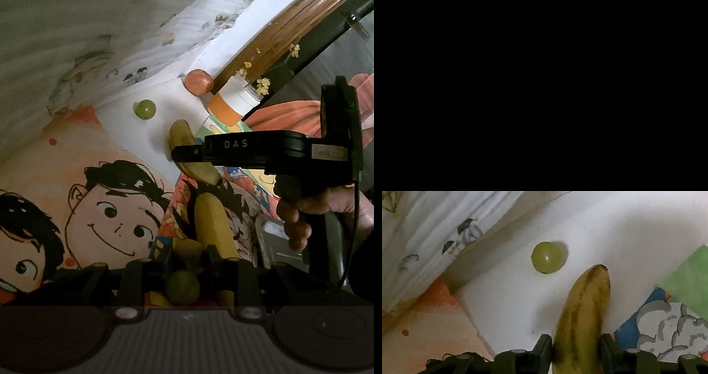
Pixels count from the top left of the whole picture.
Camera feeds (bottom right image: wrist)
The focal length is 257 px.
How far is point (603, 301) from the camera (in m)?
0.152
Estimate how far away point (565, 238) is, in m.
0.231
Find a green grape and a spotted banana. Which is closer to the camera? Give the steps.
Green grape: pixel (548, 257), depth ≈ 20.3 cm
Spotted banana: pixel (581, 334), depth ≈ 13.2 cm
Depths: 13.2 < 20.3
Closer: spotted banana
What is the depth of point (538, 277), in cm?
21.1
